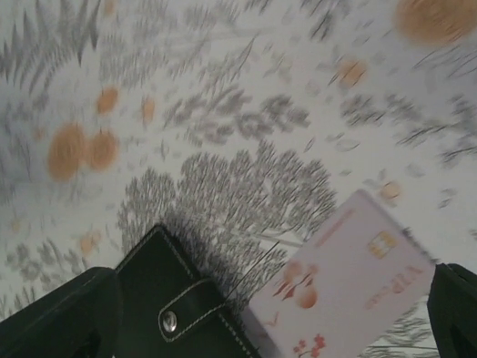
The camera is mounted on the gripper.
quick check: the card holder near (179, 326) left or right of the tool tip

left

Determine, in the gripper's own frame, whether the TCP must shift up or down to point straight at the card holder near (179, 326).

down

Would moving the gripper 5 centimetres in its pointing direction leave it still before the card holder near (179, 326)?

yes

